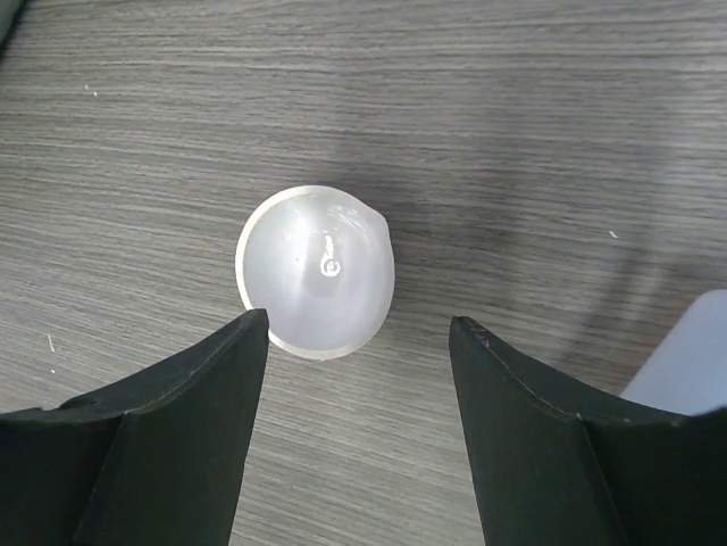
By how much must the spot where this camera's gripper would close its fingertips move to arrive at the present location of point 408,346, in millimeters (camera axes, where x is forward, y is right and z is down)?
(32, 20, 12)

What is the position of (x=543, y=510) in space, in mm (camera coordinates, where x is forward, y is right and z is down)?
(74, 30, 40)

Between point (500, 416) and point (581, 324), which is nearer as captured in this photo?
point (500, 416)

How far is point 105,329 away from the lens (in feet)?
0.791

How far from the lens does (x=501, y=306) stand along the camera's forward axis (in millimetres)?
166

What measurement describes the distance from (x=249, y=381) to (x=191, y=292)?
0.347 ft

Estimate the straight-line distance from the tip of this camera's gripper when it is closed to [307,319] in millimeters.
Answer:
31

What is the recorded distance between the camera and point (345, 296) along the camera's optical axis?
16.8 cm

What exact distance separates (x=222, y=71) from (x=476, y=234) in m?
0.130

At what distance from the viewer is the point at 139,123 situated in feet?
0.696

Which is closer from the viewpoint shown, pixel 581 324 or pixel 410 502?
pixel 581 324

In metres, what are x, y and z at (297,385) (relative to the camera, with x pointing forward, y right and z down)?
(0.203, -0.031, 0.051)

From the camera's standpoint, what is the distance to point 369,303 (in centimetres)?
16.3

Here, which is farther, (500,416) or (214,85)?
(214,85)

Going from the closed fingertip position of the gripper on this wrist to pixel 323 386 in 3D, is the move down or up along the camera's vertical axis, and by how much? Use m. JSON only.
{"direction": "down", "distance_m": 0.033}

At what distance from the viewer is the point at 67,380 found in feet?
0.847

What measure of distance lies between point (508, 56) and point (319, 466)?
18.7 cm

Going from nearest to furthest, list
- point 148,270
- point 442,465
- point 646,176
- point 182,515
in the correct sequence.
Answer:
point 182,515, point 646,176, point 442,465, point 148,270

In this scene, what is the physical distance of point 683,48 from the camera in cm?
13.6

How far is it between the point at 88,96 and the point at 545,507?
10.14 inches

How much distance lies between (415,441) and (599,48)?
0.526ft

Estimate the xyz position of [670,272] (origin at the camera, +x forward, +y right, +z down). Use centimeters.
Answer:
(14.6, 10.1, 0.0)

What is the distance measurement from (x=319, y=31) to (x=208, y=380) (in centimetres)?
14.3

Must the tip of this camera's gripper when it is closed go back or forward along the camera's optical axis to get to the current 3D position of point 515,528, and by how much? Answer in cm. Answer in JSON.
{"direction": "back", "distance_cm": 6.2}

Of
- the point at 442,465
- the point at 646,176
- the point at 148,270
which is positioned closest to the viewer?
the point at 646,176

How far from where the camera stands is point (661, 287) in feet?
0.483

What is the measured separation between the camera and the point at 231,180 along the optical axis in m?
0.199
